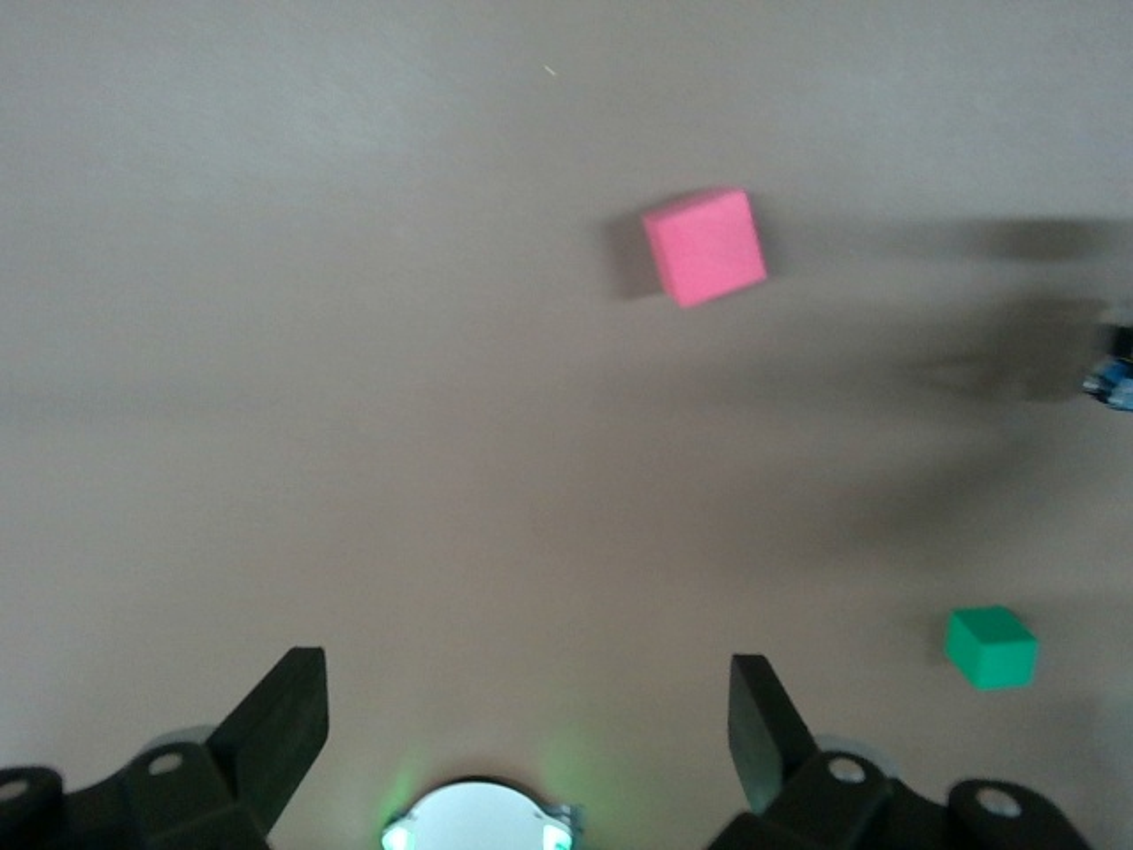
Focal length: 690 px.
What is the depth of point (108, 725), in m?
0.645
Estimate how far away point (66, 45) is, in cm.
44.3
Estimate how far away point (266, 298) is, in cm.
50.6
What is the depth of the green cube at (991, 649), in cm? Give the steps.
Physical size ≈ 7.3 cm
Opposite edges: (991, 606), (991, 689)
Apparent size = 689 − 606 = 83 px
Depth = focal length × physical size ÷ apparent size = 690 × 7.3 ÷ 83 = 60.7 cm
